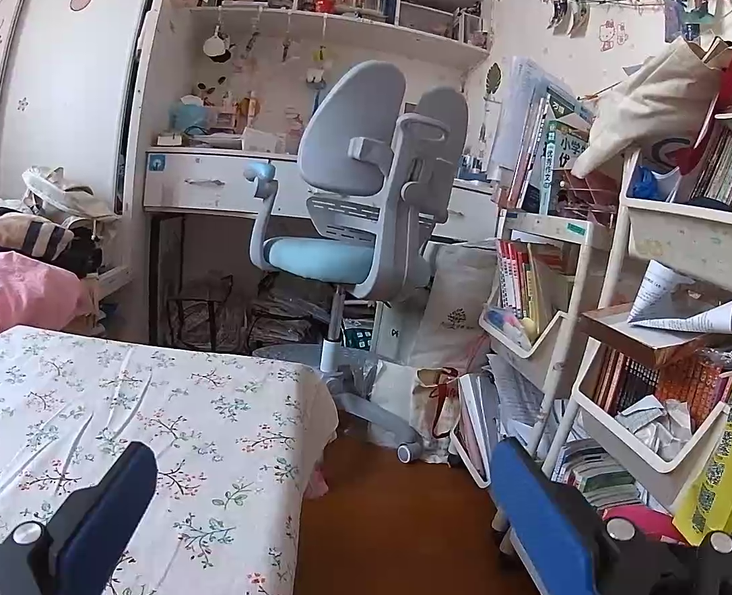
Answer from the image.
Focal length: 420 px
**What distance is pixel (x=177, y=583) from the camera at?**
7.7 inches

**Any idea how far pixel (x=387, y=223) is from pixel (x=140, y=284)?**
39.0 inches

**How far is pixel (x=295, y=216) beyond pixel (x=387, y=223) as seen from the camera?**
20.0 inches

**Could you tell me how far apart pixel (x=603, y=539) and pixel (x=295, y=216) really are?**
52.3 inches

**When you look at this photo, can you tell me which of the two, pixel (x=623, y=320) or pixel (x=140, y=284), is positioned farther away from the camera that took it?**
Pixel (x=140, y=284)

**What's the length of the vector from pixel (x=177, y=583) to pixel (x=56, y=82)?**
61.9 inches

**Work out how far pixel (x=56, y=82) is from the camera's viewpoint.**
39.6 inches

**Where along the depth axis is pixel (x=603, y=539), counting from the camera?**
2.5 inches

